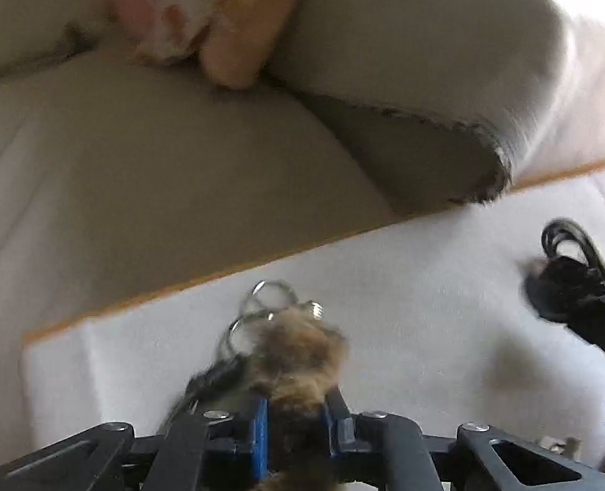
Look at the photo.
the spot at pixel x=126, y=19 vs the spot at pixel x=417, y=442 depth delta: 462mm.
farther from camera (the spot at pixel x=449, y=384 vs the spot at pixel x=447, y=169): The spot at pixel x=447, y=169.
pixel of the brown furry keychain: x=299, y=363
